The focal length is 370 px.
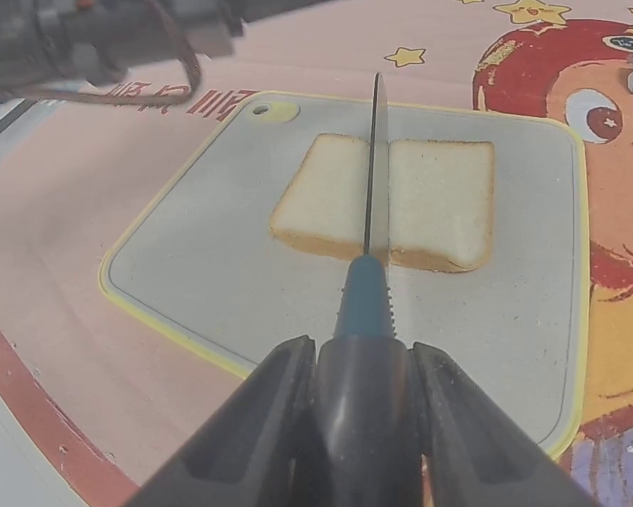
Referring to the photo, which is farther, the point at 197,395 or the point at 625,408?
the point at 197,395

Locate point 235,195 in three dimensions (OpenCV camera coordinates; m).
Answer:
(-0.051, -0.035, 0.230)

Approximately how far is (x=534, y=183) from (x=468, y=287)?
0.074m

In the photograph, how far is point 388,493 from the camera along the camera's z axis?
6.6cm

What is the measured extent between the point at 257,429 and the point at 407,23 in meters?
0.383

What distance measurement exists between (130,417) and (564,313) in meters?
0.198

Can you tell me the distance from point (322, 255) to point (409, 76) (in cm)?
17.6

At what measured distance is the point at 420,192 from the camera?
0.183 meters

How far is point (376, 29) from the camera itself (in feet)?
1.076

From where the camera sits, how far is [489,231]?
0.160m

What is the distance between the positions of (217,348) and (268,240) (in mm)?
62

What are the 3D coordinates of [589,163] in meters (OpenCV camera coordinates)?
(0.158, -0.045, 0.177)

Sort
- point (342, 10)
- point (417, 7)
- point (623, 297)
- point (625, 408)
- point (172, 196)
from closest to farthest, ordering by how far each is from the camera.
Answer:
point (625, 408)
point (623, 297)
point (172, 196)
point (417, 7)
point (342, 10)

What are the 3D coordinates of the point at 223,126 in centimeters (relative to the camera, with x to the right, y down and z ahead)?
(-7.5, -9.6, 27.7)

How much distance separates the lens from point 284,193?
0.205m

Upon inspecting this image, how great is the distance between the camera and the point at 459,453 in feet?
0.194

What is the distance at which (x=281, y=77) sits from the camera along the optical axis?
1.012 ft

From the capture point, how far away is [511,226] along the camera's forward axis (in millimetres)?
168

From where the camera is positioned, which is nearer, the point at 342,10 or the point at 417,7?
the point at 417,7

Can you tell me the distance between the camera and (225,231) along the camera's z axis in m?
0.215

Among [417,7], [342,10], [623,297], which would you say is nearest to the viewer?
[623,297]

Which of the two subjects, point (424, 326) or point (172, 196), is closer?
point (424, 326)

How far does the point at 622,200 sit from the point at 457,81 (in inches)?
5.95
